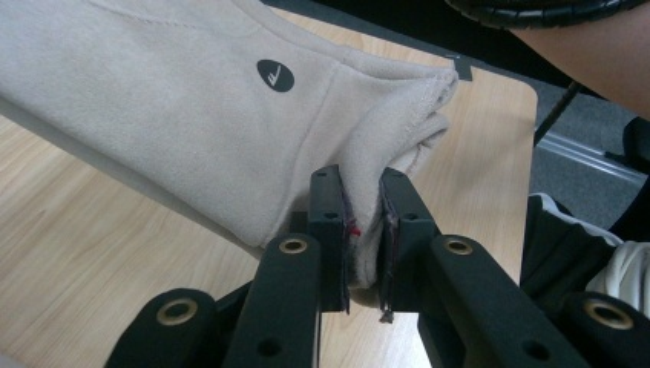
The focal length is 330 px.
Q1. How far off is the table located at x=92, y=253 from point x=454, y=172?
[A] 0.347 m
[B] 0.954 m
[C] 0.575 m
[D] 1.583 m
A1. A

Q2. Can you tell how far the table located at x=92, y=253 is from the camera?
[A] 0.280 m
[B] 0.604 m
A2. A

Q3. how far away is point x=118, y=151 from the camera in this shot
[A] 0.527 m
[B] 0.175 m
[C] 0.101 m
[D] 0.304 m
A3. C

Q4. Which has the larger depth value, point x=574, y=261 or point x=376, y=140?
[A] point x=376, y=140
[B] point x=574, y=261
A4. B

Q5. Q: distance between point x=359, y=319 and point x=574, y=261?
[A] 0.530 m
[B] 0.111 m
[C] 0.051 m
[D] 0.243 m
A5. D

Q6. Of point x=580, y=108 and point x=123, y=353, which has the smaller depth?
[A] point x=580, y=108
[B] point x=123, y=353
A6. B

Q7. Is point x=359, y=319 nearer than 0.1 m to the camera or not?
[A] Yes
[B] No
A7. B

